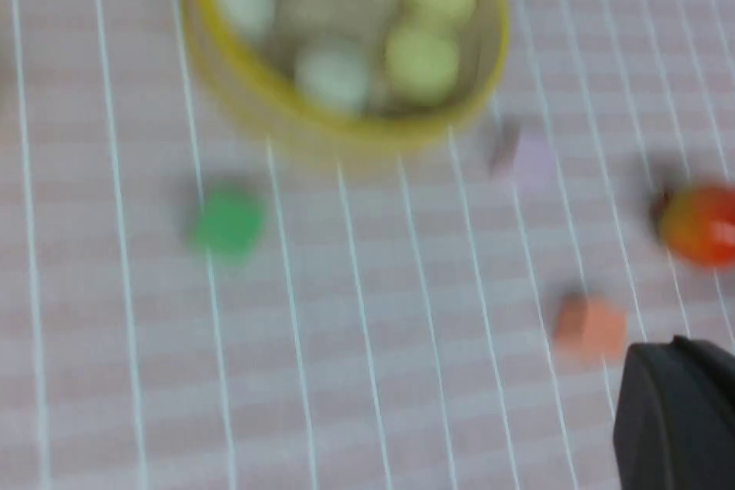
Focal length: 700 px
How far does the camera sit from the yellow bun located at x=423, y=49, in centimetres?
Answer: Roughly 48.6 centimetres.
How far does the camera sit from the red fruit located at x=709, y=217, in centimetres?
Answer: Roughly 53.1 centimetres.
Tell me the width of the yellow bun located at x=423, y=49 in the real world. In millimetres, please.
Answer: Approximately 51 millimetres.
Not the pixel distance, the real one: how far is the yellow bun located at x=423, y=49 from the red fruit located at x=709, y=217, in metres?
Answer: The distance is about 0.251 metres.
